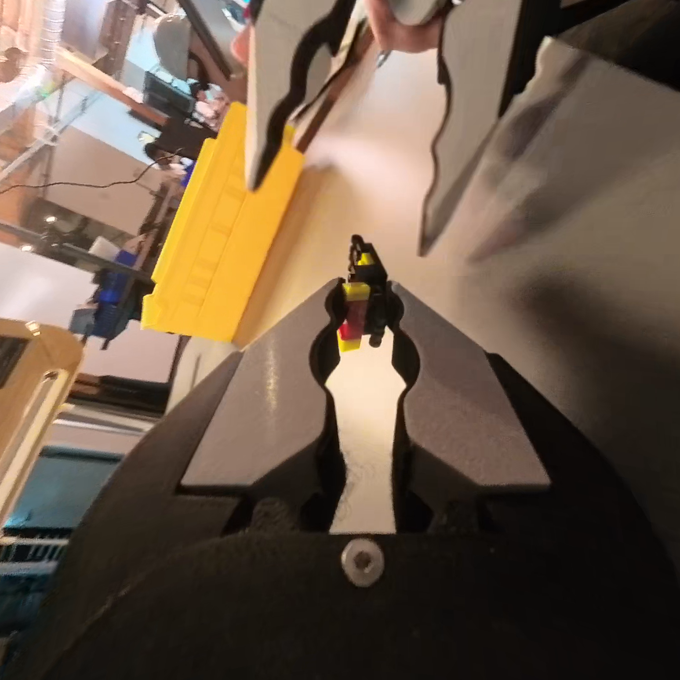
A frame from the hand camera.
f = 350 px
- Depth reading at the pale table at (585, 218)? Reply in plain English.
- From the lens, the pale table at (585, 218) is about 0.119 m away.
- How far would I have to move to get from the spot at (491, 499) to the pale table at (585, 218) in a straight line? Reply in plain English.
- A straight line from the spot at (491, 499) to the pale table at (585, 218) would be 0.112 m long.
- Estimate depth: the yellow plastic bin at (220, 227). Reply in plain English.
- In this image, the depth of the yellow plastic bin at (220, 227) is roughly 0.431 m.
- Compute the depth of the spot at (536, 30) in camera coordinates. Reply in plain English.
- The scene depth at the spot at (536, 30) is 0.114 m.
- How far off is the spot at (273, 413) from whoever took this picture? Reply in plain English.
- The spot at (273, 413) appears at a camera distance of 0.080 m.
